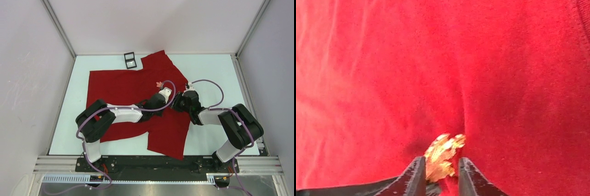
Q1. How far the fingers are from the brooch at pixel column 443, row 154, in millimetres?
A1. 23

